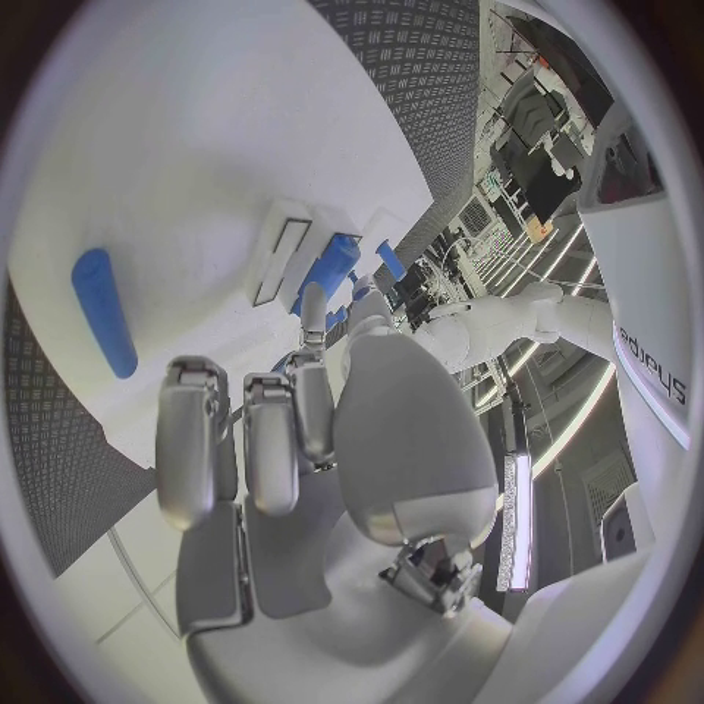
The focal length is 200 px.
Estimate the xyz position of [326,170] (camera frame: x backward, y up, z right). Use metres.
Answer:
(-0.089, 0.077, -0.010)

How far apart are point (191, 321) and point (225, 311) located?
0.02m

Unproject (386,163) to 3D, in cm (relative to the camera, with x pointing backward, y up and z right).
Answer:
(-11.6, 10.8, 2.9)

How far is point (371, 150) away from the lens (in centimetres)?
9.7

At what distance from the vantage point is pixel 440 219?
0.39 metres

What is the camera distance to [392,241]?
25.4cm

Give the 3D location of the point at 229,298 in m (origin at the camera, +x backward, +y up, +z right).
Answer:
(-0.108, 0.026, -0.071)

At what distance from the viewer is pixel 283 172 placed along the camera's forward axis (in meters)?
0.07

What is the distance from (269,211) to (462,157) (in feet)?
0.92

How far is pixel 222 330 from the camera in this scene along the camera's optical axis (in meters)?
0.12

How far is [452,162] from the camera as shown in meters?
0.19

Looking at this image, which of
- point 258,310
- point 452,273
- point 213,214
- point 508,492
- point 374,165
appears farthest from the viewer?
point 452,273

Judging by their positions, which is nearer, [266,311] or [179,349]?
[179,349]

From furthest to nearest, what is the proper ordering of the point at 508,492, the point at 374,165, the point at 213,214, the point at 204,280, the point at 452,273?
the point at 452,273
the point at 508,492
the point at 374,165
the point at 204,280
the point at 213,214

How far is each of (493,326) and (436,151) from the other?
30.6cm

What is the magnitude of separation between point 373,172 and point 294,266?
7.7 cm

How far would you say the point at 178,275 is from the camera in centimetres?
6.7

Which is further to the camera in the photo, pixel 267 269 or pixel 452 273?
pixel 452 273

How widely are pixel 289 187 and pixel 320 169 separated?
0.02 meters

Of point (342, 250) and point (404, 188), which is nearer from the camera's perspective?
point (342, 250)

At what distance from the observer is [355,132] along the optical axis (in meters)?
0.08

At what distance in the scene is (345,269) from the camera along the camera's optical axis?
4.80 inches

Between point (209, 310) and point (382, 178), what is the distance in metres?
0.14
